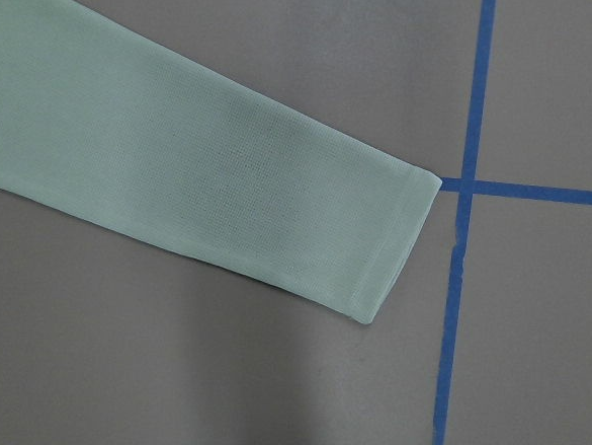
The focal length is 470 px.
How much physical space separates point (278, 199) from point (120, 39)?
0.17m

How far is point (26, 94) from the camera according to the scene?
0.37 m

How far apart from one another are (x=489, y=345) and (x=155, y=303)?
25.9 cm

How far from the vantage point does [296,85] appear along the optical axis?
0.36 m

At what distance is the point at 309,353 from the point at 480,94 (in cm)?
23.3

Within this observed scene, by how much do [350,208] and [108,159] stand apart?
0.19 metres

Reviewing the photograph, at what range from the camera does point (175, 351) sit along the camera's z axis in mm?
369

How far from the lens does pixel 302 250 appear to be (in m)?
0.36

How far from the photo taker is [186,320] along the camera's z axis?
368 millimetres

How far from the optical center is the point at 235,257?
363mm

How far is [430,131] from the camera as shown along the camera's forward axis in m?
0.35

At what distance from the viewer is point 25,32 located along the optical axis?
0.37 m

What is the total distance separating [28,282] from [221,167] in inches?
7.10

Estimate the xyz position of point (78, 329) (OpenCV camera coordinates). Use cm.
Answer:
(-17.3, 8.6, 37.2)

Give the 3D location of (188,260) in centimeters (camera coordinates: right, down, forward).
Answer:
(-8.4, 2.9, 36.6)

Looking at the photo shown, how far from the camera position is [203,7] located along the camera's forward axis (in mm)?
358

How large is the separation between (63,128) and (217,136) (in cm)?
12.3

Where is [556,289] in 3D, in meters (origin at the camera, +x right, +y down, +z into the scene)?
(0.194, 0.050, 0.348)
